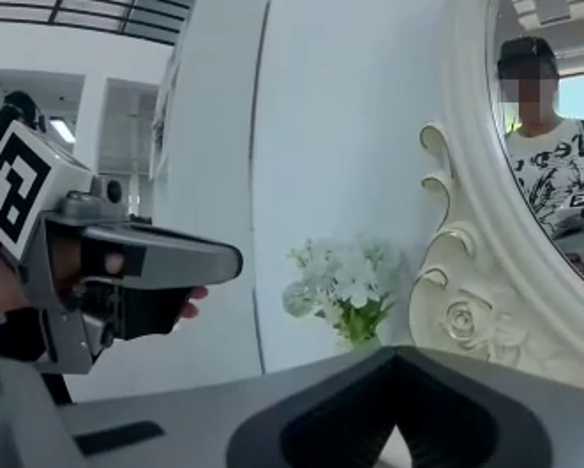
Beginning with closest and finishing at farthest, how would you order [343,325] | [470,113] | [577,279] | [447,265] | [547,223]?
[577,279], [547,223], [470,113], [447,265], [343,325]

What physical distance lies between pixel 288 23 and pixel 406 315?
2.662 ft

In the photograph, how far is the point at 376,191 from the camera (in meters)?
0.421

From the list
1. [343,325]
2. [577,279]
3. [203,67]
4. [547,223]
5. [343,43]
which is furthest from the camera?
[203,67]

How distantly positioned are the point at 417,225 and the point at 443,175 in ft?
0.369

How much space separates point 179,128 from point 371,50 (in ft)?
1.902

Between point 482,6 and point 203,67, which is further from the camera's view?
point 203,67

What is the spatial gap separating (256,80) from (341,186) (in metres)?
0.589

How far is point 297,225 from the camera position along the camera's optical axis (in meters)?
0.648

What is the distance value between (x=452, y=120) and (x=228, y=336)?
86.3 centimetres

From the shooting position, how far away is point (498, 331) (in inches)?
8.42

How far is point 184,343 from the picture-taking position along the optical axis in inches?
31.66

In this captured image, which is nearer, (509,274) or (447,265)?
(509,274)

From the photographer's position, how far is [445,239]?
261 mm

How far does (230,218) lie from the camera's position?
2.817ft

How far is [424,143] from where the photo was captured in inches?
10.86

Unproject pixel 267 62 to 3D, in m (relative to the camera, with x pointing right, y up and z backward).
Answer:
(-0.110, 0.532, -0.787)

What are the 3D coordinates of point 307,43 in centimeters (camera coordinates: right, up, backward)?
(0.8, 46.0, -57.7)

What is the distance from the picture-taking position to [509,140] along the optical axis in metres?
0.197

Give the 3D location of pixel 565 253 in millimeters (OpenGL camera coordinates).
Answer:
(240, -24, -156)

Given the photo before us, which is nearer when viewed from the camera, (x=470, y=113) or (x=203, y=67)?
(x=470, y=113)

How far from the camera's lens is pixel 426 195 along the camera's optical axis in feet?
1.103

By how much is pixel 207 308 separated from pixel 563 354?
2.797 feet
